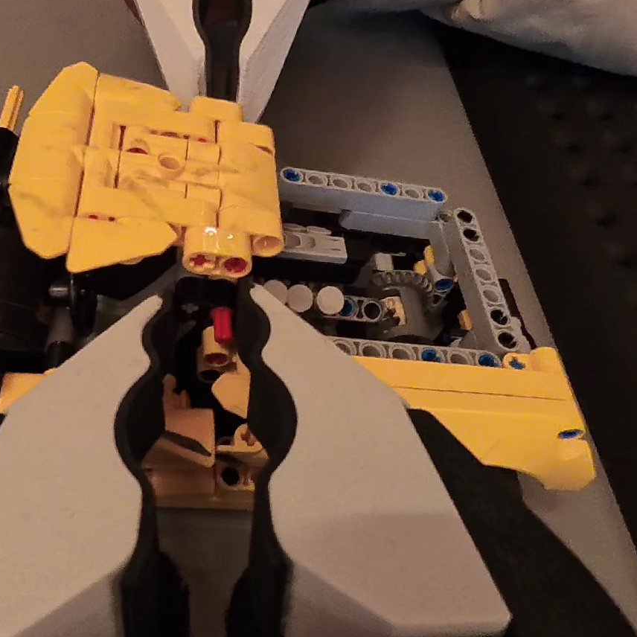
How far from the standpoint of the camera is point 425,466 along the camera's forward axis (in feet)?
0.288

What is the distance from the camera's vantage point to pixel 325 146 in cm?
27.8

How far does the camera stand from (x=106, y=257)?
118mm

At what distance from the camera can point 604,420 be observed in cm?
22.8

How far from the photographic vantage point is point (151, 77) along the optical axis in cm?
26.7
